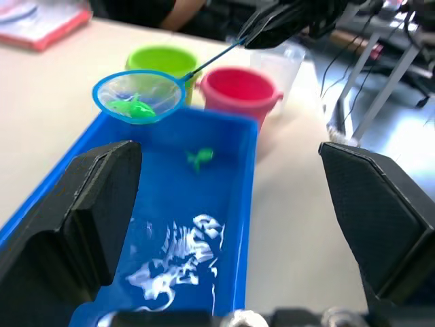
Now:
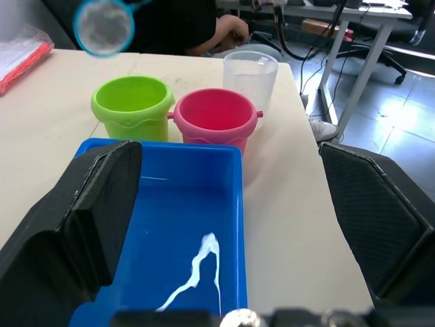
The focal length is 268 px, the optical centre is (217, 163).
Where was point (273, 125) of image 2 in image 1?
[290, 115]
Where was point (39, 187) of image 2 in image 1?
[67, 132]
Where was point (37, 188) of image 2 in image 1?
[65, 132]
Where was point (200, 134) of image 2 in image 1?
[222, 103]
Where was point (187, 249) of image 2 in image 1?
[195, 203]
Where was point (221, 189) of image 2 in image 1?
[234, 158]
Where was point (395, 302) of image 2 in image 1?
on the gripper
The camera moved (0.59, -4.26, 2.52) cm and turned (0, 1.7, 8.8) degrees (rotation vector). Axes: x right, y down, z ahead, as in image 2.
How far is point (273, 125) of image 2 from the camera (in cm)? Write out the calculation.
Match in image 1: (290, 115)
Lens distortion: small
Corrected for the turn = (290, 115) rotated by (0, -1.7, -8.8) degrees = (273, 105)
Disparity in y = 105 − 125 = -20 px
Pixels from centre = 105 − 163 = -58 px
Depth = (focal length × move down − pixels from centre × move ahead) / disparity = (268 × (-4.26) − (-58) × 2.52) / (-20) = (-1141.68 − (-146.16)) / (-20) = -995.52 / (-20) = 49.8 cm
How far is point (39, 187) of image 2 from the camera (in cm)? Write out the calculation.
Match in image 1: (67, 132)
Lens distortion: small
Corrected for the turn = (67, 132) rotated by (0, -1.7, -8.8) degrees = (53, 156)
Disparity in y = 156 − 187 = -31 px
Pixels from centre = 156 − 163 = -7 px
Depth = (focal length × move down − pixels from centre × move ahead) / disparity = (268 × (-4.26) − (-7) × 2.52) / (-31) = (-1141.68 − (-17.64)) / (-31) = -1124.04 / (-31) = 36.3 cm
